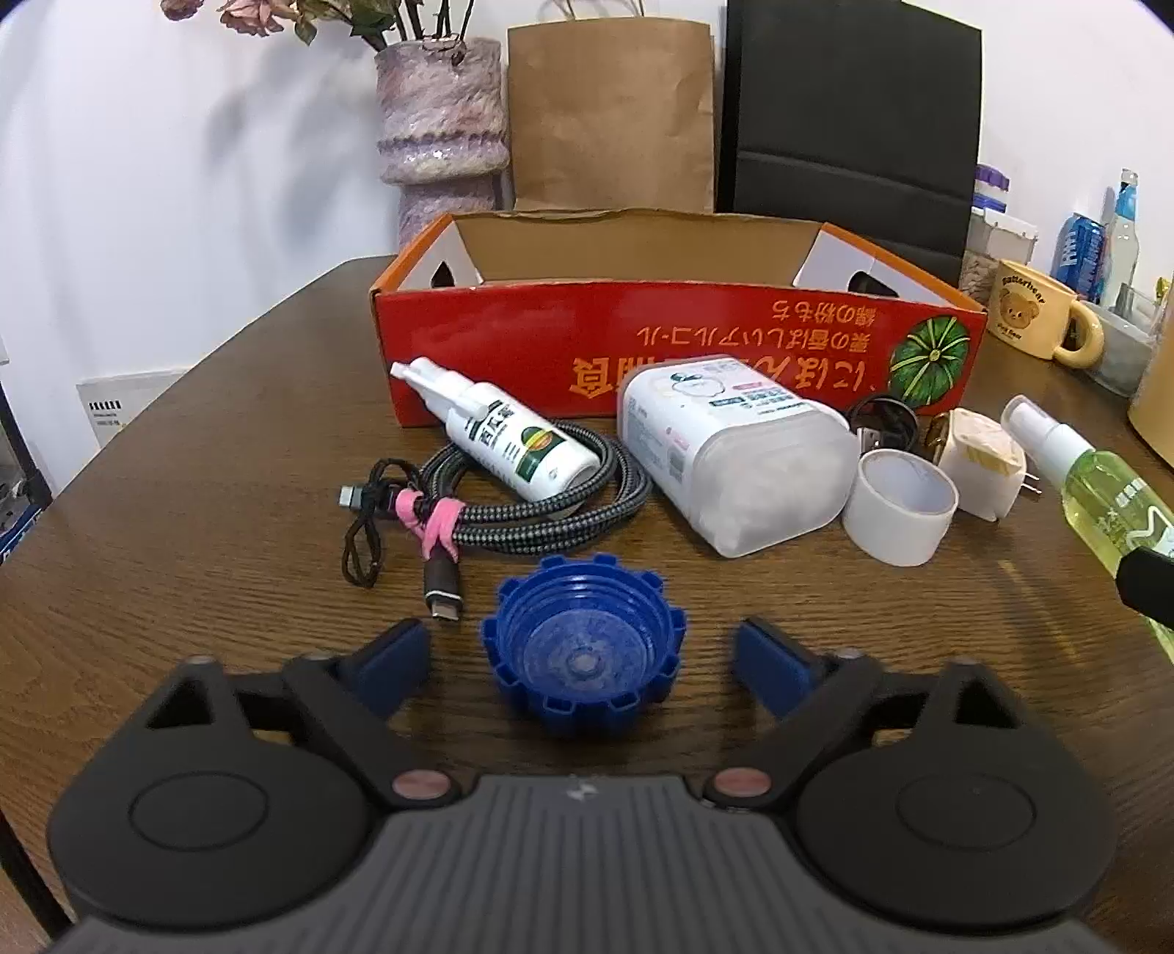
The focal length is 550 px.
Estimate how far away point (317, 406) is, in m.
0.28
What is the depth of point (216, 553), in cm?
18.9
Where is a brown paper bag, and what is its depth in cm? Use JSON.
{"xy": [613, 97], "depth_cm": 42.9}
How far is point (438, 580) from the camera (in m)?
0.16
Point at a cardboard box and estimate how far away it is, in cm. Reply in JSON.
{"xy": [544, 306], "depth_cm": 22.7}
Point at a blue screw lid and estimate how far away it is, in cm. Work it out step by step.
Location: (580, 641)
Edge pixels: (485, 649), (681, 640)
Size in pixels = √((681 − 485)² + (649 − 640)²) = 196 px
Physical size ≈ 5.1 cm
Distance from the camera = focal length × physical size / size in pixels = 550 × 5.1 / 196 = 14.3 cm
